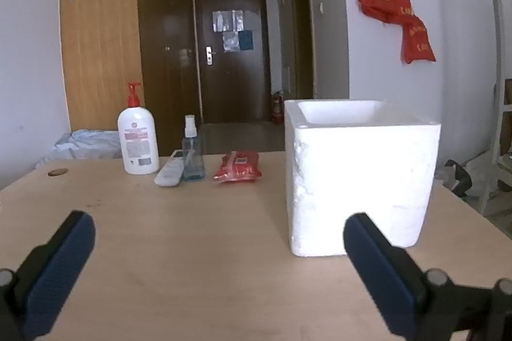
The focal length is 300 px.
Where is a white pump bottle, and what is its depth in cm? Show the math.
Pixel: (137, 144)
Endpoints: (118, 132), (155, 126)
Apparent size = √((155 − 118)² + (132 − 126)²) = 37 px
Physical size ≈ 8.0 cm
Distance = focal length × physical size ÷ apparent size = 300 × 8.0 ÷ 37 = 64.9 cm
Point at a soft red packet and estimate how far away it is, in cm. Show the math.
Pixel: (238, 167)
Endpoints: (219, 166), (258, 166)
Apparent size = 258 − 219 = 39 px
Physical size ≈ 7.3 cm
Distance = focal length × physical size ÷ apparent size = 300 × 7.3 ÷ 39 = 56.2 cm
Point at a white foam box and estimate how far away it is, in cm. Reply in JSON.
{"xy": [359, 174], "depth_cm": 27.9}
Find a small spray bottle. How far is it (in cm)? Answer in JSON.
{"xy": [192, 153], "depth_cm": 56.8}
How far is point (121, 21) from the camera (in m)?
1.702
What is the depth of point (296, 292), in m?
0.267
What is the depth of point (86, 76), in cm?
179.6
